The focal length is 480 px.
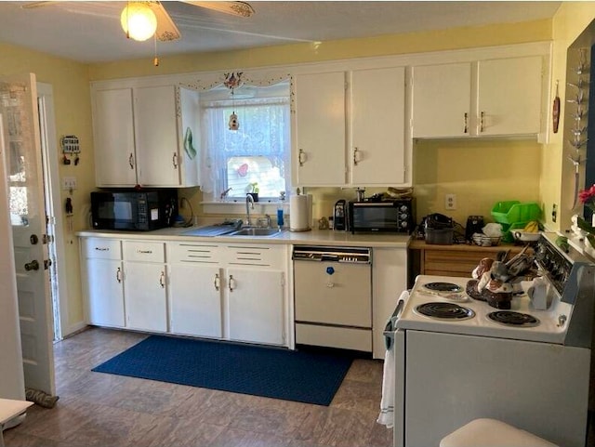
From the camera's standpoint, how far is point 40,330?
9.28 feet

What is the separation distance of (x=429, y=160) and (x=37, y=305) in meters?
2.87

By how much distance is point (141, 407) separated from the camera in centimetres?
282

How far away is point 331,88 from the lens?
11.7 feet

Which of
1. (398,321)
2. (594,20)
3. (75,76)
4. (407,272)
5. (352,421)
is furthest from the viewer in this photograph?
(75,76)

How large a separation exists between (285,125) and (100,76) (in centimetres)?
170

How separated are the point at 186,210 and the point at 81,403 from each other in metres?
2.00

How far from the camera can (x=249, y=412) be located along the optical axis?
2.75 m

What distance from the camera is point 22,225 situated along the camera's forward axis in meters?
2.80

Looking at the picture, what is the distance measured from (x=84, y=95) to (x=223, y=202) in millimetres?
1530

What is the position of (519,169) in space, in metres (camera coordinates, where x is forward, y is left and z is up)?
(3.52, -1.63, 0.40)

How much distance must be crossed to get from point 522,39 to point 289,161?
1.95 meters

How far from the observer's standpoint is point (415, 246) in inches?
130

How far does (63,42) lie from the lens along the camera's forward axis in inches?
139

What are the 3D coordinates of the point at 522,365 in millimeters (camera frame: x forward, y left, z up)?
(1648, -775, -489)

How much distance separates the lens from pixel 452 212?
3.70 meters

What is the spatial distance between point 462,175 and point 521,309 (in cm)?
196

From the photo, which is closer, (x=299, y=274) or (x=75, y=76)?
(x=299, y=274)

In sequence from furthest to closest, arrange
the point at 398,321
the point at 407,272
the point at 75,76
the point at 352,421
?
the point at 75,76 → the point at 407,272 → the point at 352,421 → the point at 398,321

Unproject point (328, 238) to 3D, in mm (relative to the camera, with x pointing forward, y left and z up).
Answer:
(3475, -226, -108)

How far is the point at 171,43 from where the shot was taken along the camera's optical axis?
3596mm

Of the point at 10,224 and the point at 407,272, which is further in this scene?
the point at 407,272

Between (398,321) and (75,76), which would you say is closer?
(398,321)
